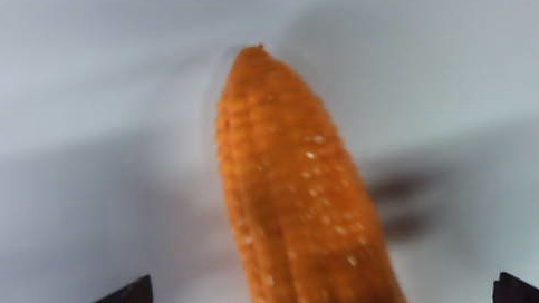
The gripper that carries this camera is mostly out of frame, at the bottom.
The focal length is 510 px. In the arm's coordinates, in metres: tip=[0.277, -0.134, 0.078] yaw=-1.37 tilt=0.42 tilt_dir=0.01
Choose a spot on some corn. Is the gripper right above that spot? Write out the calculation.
Corn: at (306, 256)
Where the gripper would land: (324, 292)
Error right in the image ≈ -0.005 m
Error up in the image ≈ 0.009 m
Image right, in the arm's axes = (cos(yaw), sin(yaw)) = (cos(-1.37), sin(-1.37)) = (0.199, -0.980)
Image up, in the arm's axes = (-sin(yaw), cos(yaw)) = (0.980, 0.199)
Move = error right × image right + error up × image up = -0.005 × (0.199, -0.980) + 0.009 × (0.980, 0.199) = (0.008, 0.007) m
New position = tip + move = (0.277, -0.134) + (0.008, 0.007) = (0.285, -0.127) m
Length of the move = √(0.008² + 0.007²) = 0.011 m
Lined up (within 0.02 m)? 0.011 < 0.02, so yes
